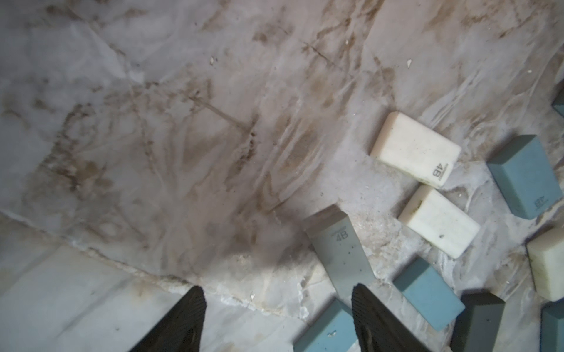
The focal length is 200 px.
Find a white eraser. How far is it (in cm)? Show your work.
Location: (410, 147)
Edges: (380, 131), (452, 168)
Span in pixels = sqrt((452 - 380)^2 + (168 - 131)^2) = 81 px
Physical span: about 4.5 cm
Depth = focal length * physical span / span in pixels = 200 * 4.5 / 81 = 11.1 cm
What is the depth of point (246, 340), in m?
0.129
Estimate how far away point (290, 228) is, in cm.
11.7
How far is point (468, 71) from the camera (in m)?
0.109
